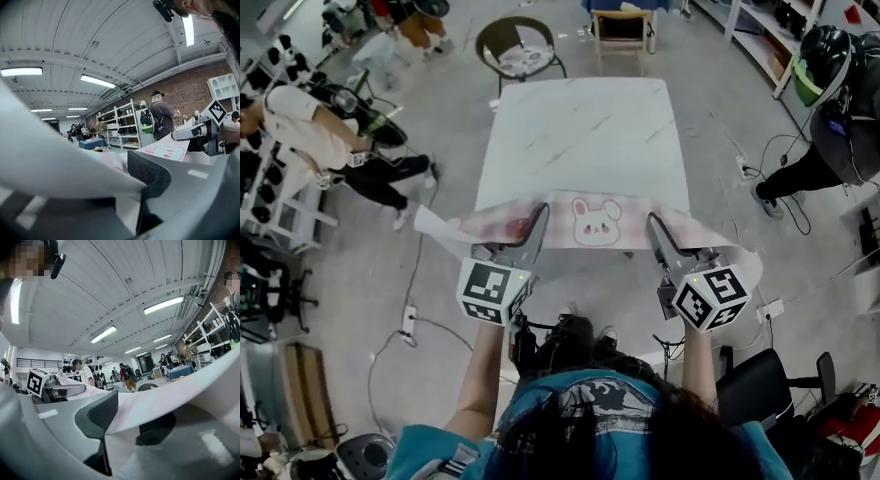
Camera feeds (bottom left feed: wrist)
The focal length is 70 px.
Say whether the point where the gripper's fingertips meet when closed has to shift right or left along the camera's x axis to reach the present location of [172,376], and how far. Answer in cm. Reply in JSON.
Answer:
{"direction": "right", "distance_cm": 132.1}

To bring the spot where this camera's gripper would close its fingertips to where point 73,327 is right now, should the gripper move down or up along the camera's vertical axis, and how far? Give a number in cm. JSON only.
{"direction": "up", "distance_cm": 112.5}

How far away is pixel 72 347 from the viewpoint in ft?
9.74

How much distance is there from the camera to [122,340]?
3779 millimetres

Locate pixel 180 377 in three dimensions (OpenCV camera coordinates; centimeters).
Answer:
(124.8, 39.2, 116.8)

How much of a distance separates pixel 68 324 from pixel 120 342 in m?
2.64

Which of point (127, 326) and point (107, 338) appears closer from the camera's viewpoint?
point (127, 326)

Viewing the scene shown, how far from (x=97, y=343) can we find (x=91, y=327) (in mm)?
1380

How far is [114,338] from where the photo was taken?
3517mm

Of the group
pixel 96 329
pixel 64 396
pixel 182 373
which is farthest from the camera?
pixel 96 329

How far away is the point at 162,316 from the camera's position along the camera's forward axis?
7.578ft

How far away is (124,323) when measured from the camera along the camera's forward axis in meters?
2.51

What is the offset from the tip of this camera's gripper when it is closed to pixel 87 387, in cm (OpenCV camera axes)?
(-11.3, 4.4, 11.9)

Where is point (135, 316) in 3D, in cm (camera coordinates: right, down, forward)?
(51.9, -154.1, 223.3)

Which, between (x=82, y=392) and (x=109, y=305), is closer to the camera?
(x=82, y=392)

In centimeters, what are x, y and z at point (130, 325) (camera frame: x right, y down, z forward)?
(39.4, -142.3, 267.8)

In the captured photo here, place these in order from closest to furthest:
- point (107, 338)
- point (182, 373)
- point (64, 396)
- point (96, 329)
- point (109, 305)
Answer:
point (64, 396), point (182, 373), point (109, 305), point (96, 329), point (107, 338)

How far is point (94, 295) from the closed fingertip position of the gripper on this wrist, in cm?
199.9

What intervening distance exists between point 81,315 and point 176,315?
359.0cm

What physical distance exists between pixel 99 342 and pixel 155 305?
3.00 m

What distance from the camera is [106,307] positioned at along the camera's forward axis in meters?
1.66

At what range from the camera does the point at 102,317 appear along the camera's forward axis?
79.08 inches

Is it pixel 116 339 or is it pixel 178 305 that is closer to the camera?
pixel 178 305

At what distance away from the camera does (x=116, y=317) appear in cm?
217.0

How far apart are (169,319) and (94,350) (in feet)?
14.58

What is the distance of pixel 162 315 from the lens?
2.29 m

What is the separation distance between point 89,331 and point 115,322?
946 millimetres
